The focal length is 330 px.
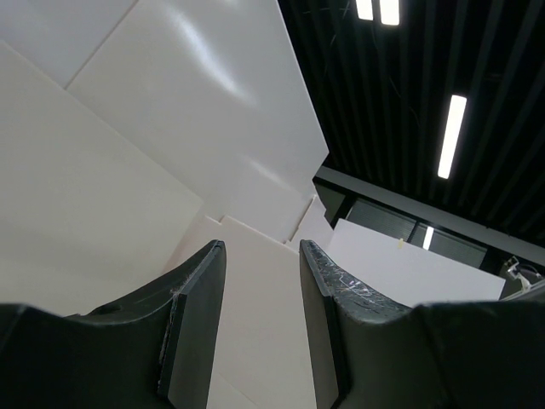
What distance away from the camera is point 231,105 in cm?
103.8

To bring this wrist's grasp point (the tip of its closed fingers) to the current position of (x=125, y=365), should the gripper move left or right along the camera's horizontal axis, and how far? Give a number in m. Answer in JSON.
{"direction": "left", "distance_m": 0.019}

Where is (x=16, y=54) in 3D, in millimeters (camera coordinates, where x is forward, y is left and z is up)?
(551, 431, 257)

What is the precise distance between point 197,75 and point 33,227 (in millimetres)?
534

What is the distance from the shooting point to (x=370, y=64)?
8.633 feet

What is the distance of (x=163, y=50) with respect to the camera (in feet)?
2.560

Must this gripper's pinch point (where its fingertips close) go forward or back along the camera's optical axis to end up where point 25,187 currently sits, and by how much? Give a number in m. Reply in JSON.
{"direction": "forward", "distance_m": 0.491}

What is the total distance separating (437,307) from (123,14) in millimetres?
828

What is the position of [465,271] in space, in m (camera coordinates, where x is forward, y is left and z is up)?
(1.999, -1.152, -0.375)

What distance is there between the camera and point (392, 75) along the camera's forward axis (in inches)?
103.87

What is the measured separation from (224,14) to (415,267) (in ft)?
6.038

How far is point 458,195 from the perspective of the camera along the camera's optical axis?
12.050ft

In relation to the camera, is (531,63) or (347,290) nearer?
(347,290)

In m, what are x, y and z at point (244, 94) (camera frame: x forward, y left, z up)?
(1.071, 0.097, 0.370)

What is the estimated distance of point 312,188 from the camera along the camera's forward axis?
1845mm

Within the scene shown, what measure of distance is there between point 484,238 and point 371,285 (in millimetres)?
2386

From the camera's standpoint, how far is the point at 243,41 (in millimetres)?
978

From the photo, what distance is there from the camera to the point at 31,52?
56.8cm

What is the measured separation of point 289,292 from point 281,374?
0.207 metres

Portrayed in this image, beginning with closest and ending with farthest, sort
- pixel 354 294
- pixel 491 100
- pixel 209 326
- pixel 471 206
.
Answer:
1. pixel 354 294
2. pixel 209 326
3. pixel 491 100
4. pixel 471 206

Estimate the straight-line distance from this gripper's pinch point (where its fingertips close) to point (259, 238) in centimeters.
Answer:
87.9

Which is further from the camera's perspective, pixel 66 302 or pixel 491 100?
pixel 491 100

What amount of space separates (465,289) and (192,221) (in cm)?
169.4

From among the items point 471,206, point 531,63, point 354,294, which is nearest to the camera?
point 354,294

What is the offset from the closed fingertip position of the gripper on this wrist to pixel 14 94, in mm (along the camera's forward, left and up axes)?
(421, 445, 215)

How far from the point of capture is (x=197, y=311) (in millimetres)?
97
